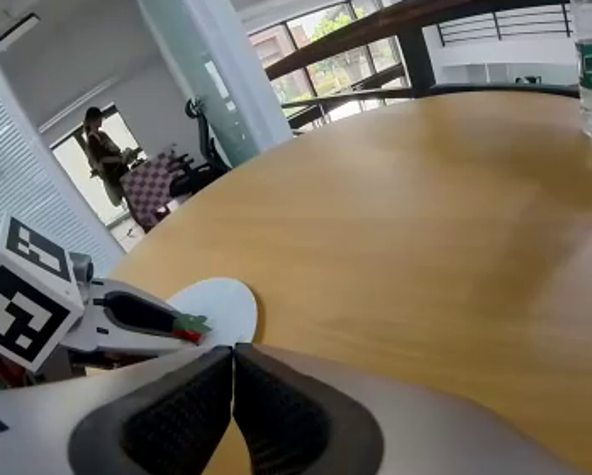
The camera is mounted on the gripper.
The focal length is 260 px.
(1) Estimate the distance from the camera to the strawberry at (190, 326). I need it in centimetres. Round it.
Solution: 23 centimeters
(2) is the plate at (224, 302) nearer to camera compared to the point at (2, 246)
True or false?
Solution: false
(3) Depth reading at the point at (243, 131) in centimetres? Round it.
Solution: 124 centimeters
